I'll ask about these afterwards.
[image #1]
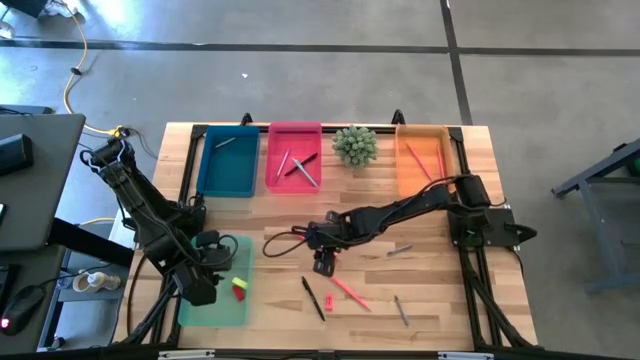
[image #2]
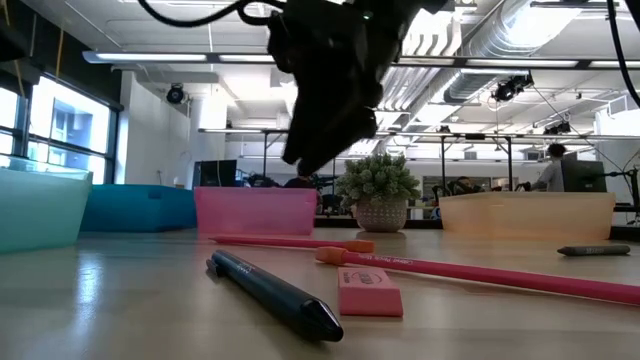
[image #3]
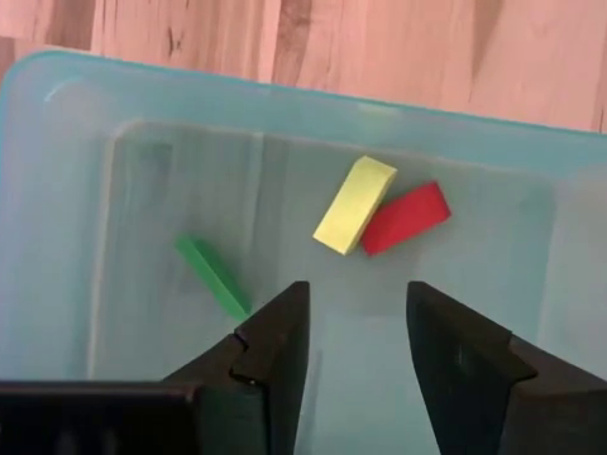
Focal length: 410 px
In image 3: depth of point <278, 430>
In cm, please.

7

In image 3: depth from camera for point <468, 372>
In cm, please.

7

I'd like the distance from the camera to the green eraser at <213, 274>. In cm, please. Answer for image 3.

19

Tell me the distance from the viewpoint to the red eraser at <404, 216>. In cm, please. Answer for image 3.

21

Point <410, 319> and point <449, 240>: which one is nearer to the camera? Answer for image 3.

point <410, 319>

